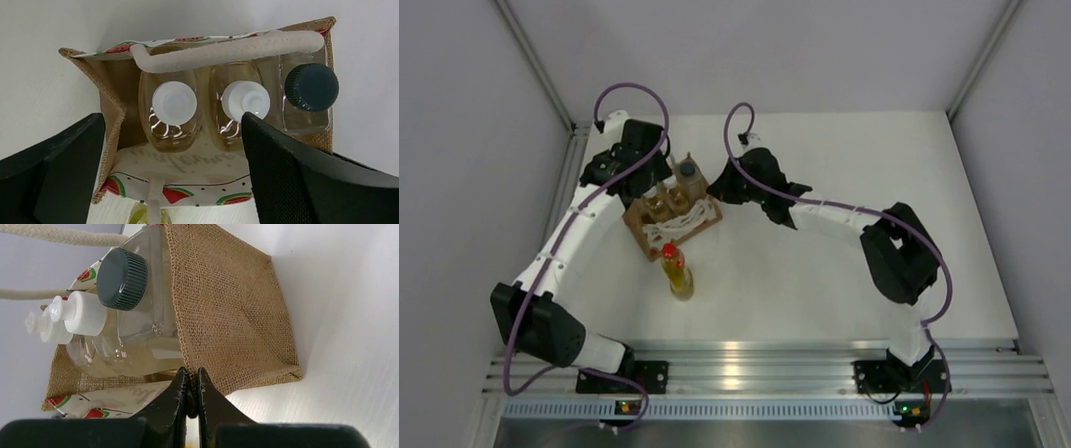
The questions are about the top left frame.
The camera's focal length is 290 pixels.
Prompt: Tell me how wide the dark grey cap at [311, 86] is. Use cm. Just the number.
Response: 3.8

